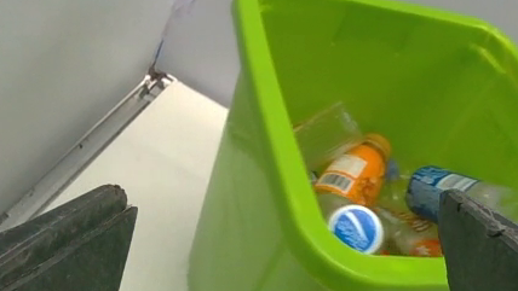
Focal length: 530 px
With x growing to the right, is centre_x minus the plastic bottle at <504, 198>'s x greater than zero?
No

If the plastic bottle at <504, 198> were slid sideways to the nearer side edge of the photo, which edge would it reach, right or left?
Right

